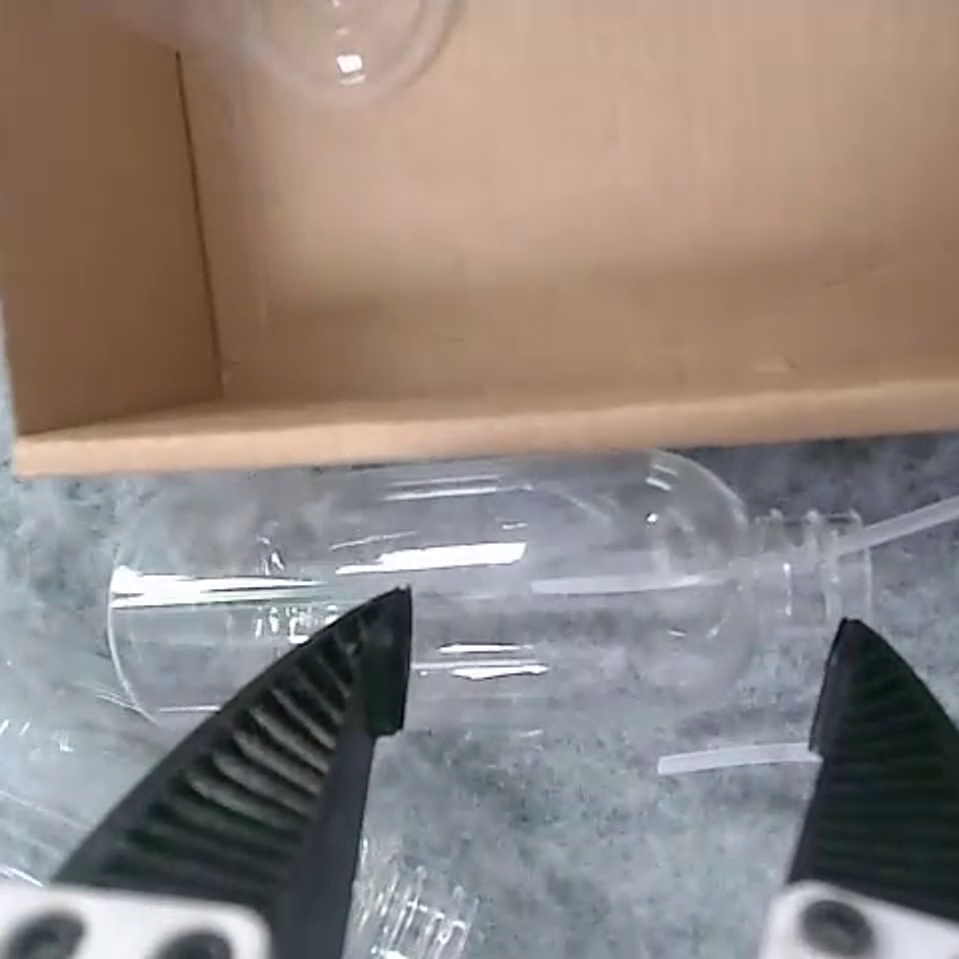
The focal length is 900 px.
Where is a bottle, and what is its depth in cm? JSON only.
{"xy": [586, 594], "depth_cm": 16.4}
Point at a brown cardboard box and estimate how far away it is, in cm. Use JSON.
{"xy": [670, 220], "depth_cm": 15.4}
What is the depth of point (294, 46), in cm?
16.6
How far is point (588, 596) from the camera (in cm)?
16.4
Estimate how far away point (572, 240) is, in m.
0.159
